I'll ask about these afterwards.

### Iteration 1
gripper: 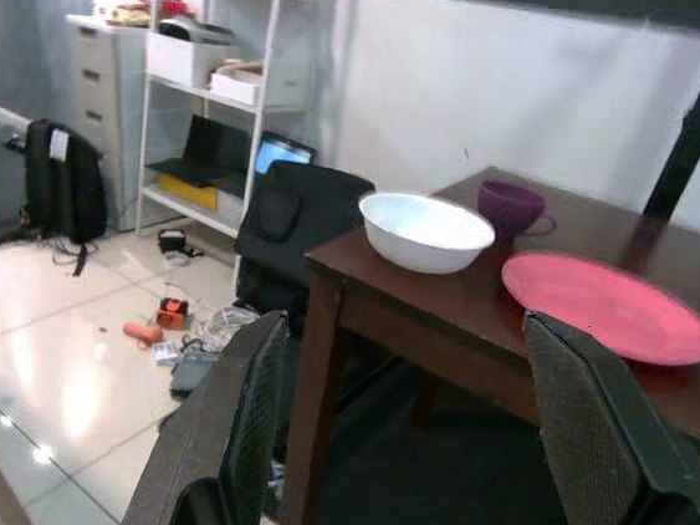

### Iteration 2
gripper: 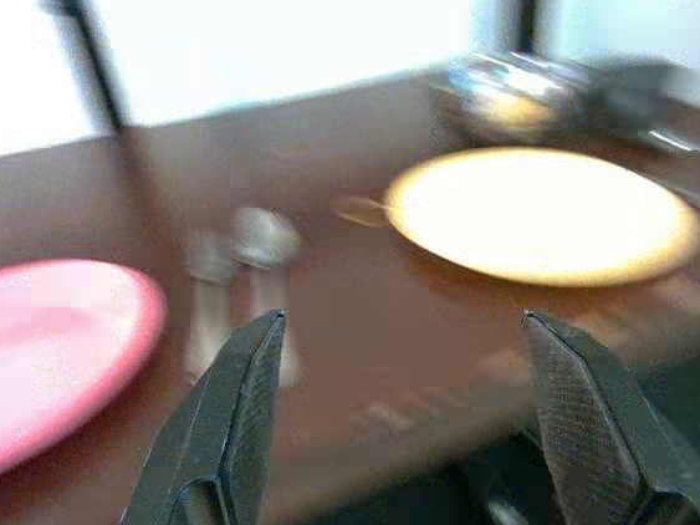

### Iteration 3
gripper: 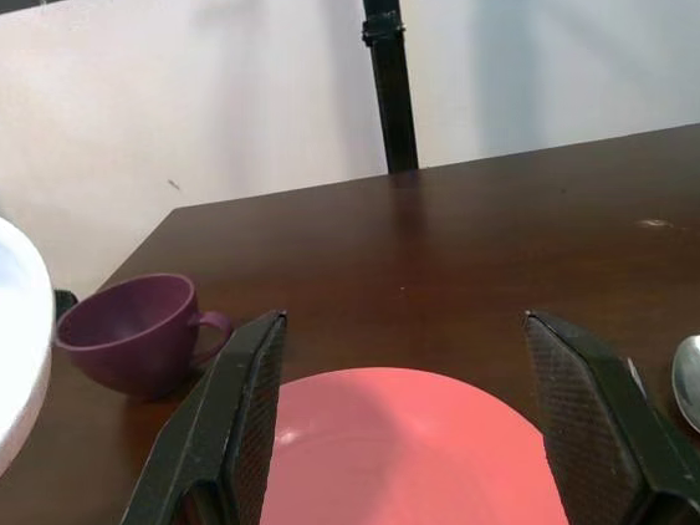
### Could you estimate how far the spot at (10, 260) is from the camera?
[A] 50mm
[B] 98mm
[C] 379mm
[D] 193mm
D

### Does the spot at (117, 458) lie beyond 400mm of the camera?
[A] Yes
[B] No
B

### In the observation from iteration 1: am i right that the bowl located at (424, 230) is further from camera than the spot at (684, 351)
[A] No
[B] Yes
B

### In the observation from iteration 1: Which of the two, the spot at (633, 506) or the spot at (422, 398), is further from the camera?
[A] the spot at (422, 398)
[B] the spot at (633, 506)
A

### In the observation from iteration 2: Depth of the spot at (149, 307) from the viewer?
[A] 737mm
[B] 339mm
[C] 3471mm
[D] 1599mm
B

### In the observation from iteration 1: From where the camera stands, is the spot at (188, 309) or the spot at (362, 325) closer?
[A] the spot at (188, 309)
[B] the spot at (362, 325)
B

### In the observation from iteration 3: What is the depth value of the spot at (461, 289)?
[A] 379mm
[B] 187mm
A

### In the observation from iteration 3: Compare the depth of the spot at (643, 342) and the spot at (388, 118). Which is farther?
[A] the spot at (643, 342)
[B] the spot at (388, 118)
B

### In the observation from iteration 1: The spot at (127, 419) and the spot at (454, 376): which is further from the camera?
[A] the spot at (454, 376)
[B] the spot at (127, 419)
B

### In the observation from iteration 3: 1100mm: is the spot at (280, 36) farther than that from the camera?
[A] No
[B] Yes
A

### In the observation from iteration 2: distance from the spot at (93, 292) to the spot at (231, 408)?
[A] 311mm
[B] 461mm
A

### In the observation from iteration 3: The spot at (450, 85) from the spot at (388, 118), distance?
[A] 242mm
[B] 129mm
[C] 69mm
A

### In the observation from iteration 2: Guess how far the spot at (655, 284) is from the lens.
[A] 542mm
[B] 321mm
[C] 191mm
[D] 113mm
B

